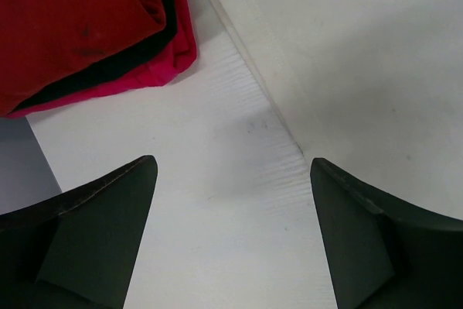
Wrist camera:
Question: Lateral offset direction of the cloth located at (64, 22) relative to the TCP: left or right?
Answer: Left

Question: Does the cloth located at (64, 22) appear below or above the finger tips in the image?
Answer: Above

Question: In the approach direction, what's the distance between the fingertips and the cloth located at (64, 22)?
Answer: 5.2 cm

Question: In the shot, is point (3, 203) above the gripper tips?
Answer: No

